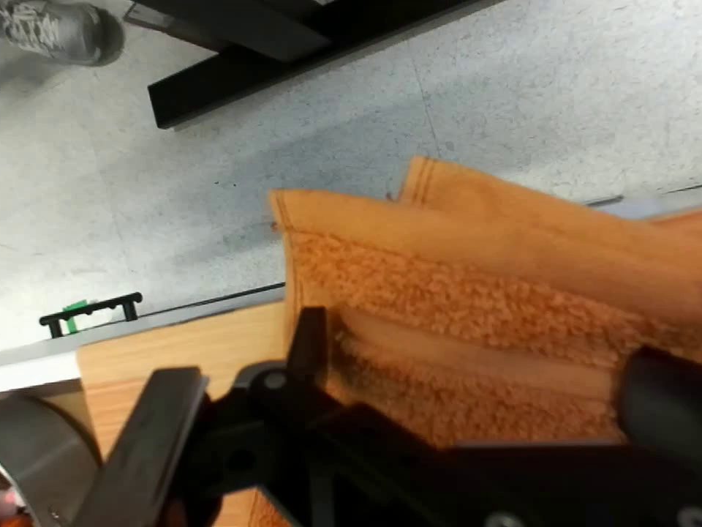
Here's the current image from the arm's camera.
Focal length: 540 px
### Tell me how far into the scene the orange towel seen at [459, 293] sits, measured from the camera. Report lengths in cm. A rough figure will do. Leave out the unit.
13

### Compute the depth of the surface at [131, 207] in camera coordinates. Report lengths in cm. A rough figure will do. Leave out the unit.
97

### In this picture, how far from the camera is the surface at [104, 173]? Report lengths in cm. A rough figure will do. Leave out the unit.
99

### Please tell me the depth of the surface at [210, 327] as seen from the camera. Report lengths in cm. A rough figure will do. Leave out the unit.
19

